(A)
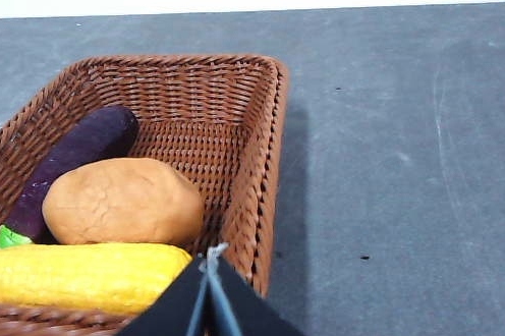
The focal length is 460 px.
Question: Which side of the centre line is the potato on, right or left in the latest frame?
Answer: Left

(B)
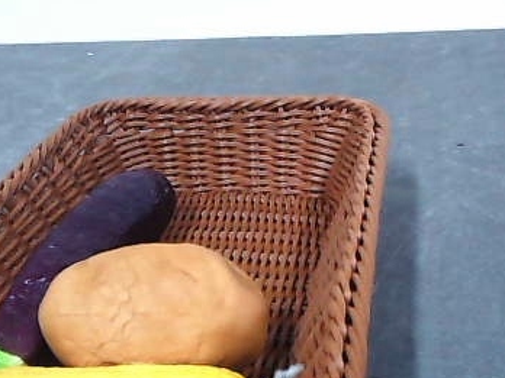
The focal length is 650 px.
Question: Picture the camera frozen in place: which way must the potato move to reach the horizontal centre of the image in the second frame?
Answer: Right

